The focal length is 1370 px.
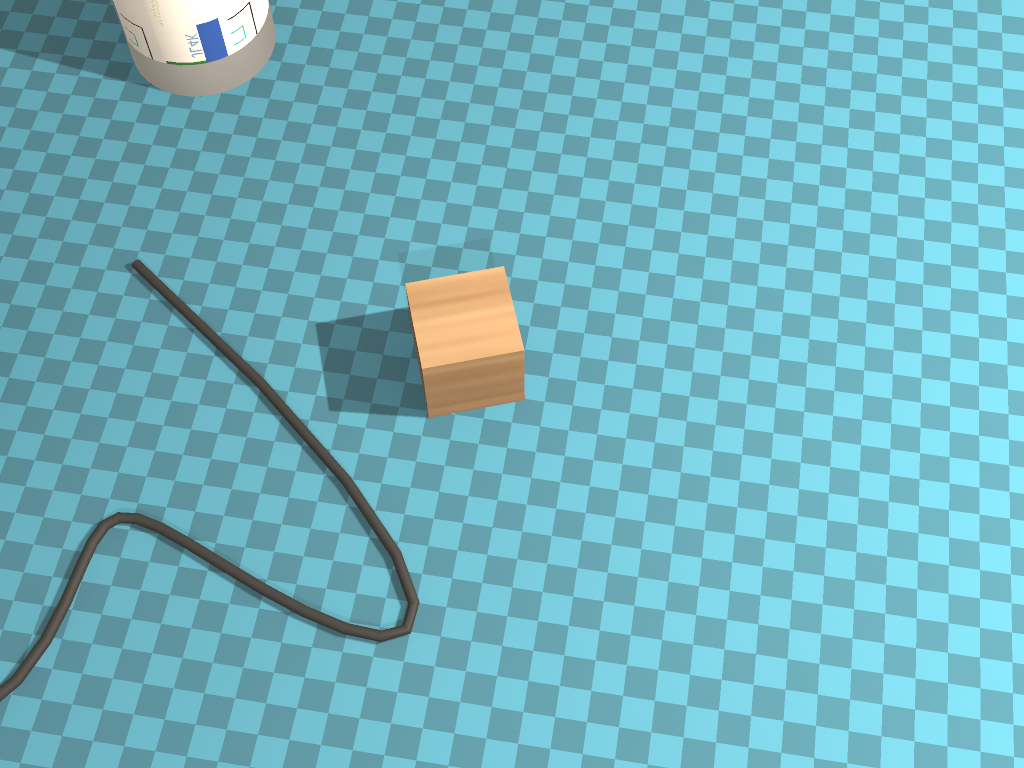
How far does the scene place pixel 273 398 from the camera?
1.294 feet

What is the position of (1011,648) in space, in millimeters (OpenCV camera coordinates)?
(131, 69, 358)

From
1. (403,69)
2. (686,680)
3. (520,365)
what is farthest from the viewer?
(403,69)

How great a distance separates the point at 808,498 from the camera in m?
0.380

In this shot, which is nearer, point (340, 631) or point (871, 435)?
point (340, 631)

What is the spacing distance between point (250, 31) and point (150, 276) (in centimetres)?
9.0

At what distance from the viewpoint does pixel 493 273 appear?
384 millimetres

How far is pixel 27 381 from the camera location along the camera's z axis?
402mm

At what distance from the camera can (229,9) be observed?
16.90 inches

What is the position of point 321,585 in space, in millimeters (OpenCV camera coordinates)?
(-52, 54, 369)

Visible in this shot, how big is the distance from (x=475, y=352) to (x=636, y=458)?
5.6 centimetres

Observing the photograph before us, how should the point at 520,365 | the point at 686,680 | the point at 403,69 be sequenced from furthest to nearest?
the point at 403,69 > the point at 520,365 > the point at 686,680

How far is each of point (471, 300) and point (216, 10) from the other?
0.432ft

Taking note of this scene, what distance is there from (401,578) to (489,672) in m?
0.035

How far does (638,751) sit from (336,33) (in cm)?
26.2

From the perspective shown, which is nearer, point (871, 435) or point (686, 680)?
point (686, 680)

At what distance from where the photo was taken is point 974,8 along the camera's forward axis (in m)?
0.470

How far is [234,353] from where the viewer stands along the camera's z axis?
402mm

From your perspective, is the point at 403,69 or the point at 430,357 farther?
the point at 403,69

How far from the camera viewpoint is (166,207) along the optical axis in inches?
17.02

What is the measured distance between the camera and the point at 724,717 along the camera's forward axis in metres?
0.350

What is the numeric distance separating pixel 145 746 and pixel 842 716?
0.585 feet

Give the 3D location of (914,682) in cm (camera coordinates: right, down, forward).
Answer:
(10.4, 7.7, 35.4)
